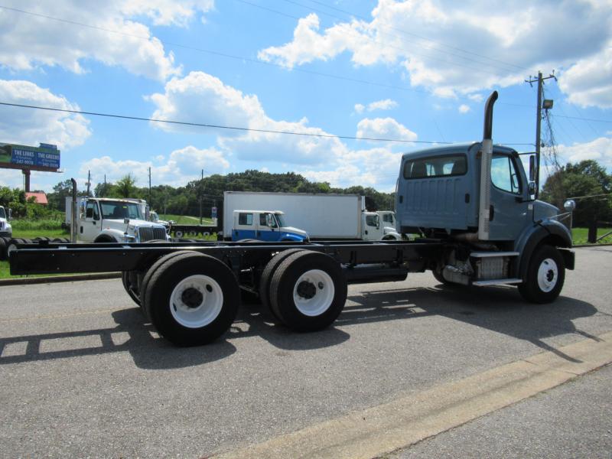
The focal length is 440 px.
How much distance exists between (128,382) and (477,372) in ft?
11.4

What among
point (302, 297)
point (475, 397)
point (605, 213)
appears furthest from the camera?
point (605, 213)

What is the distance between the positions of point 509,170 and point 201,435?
7.11 metres

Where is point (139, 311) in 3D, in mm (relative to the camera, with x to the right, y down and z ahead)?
(-2587, 1279, 6840)

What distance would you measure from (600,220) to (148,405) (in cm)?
8594

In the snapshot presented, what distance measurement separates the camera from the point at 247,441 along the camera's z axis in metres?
3.10

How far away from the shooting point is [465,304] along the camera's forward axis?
8.05m

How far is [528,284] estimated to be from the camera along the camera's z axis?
8078mm

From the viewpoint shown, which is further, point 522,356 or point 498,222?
point 498,222

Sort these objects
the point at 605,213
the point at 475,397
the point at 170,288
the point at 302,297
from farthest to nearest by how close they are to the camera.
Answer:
the point at 605,213 → the point at 302,297 → the point at 170,288 → the point at 475,397

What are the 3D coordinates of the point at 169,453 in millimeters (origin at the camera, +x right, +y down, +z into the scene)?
(-908, 1488, 2926)

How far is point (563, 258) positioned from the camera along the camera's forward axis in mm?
8828

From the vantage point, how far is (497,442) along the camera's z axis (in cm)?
319

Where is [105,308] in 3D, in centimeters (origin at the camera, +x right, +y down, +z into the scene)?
(-324, 128, 710)

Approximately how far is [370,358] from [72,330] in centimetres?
391

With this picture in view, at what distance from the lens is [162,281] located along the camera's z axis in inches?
200

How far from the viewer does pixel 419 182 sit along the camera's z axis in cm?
879

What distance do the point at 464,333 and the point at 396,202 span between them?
13.1ft

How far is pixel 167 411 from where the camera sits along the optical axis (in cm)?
351

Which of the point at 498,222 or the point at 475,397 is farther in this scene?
the point at 498,222

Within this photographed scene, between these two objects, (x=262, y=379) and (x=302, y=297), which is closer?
(x=262, y=379)

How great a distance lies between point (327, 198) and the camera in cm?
2694

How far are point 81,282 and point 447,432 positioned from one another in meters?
9.16
